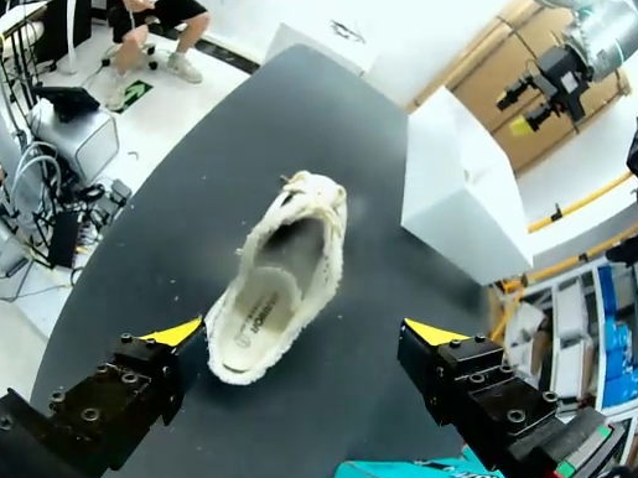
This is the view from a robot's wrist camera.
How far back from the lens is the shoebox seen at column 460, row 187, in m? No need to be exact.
I'd estimate 0.34 metres.

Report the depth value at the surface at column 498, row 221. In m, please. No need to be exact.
0.36 metres, roughly.

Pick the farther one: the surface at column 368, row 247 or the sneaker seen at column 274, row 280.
The surface at column 368, row 247.

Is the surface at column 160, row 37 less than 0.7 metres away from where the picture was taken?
no

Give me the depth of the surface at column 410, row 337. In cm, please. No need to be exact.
The camera is 10 centimetres from the surface at column 410, row 337.

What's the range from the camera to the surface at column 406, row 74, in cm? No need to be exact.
Close to 120 centimetres.

